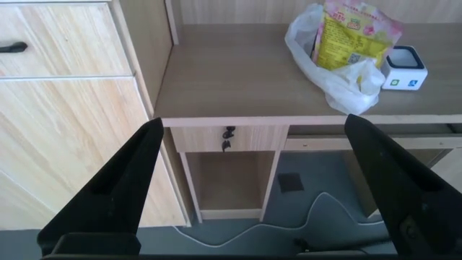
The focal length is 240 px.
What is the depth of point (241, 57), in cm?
68.1
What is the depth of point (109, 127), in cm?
53.9
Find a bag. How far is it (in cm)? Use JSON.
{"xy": [351, 97], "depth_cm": 51.4}
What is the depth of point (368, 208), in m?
1.049
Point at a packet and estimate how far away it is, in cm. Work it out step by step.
Location: (359, 33)
Endpoints: (319, 29), (393, 46)
Apparent size = √((393 − 319)² + (46 − 29)²) = 76 px
Real size ≈ 16.2 cm
Distance from the camera = focal length × real size ÷ apparent size = 240 × 16.2 ÷ 76 = 51.2 cm
